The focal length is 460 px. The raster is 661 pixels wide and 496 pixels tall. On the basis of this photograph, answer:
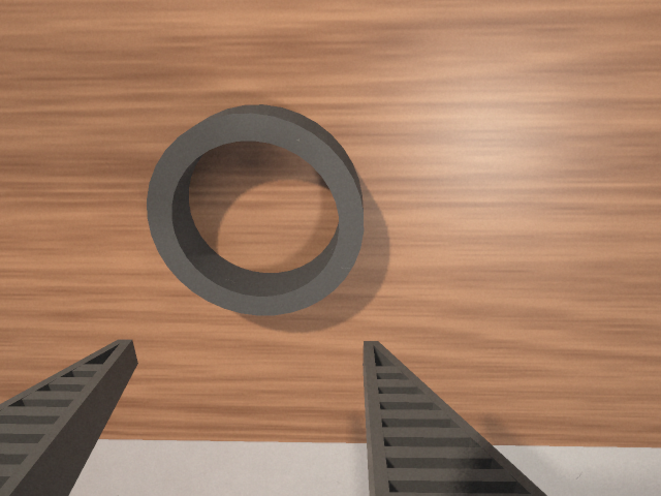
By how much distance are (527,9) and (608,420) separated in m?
0.24

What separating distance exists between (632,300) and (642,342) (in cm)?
3.1

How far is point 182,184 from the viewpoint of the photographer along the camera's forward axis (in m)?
0.21

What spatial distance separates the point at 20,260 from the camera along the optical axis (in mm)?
250

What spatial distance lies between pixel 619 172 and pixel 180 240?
210 mm

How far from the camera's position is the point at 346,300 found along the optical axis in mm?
252

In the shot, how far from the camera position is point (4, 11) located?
0.646ft

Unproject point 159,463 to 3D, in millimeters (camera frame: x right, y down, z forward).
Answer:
(-118, 148, 318)

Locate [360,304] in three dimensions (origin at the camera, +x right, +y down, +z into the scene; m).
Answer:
(0.017, 0.031, 0.253)

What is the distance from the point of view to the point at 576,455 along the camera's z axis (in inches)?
11.79

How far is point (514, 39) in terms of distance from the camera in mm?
193

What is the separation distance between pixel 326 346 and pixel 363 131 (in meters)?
0.12

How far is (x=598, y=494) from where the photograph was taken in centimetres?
31.5

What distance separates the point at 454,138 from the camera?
0.21 meters

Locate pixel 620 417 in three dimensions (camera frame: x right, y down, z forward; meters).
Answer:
(0.179, 0.105, 0.281)

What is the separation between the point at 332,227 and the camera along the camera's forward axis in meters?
0.23

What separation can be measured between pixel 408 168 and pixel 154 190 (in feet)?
0.38
